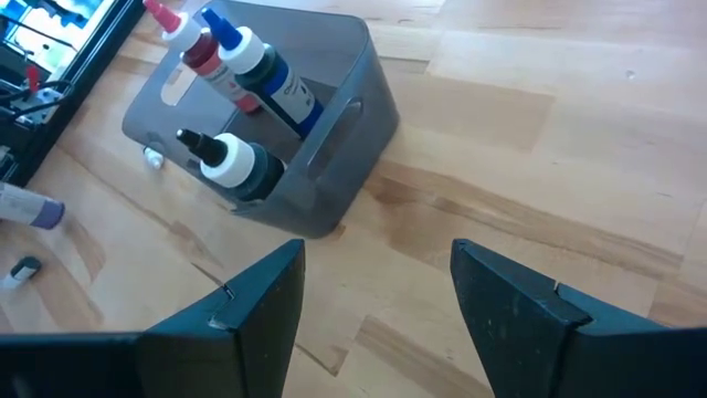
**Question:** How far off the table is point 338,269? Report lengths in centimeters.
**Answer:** 0.0 centimeters

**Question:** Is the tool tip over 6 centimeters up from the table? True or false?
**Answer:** true

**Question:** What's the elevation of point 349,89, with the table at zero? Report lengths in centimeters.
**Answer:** 7.6 centimeters

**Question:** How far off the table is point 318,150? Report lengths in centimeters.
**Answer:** 6.9 centimeters

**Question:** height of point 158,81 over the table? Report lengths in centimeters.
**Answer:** 7.5 centimeters

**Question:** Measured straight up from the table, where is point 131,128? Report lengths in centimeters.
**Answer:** 7.5 centimeters

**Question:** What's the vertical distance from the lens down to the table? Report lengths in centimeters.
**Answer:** 22.0 centimeters

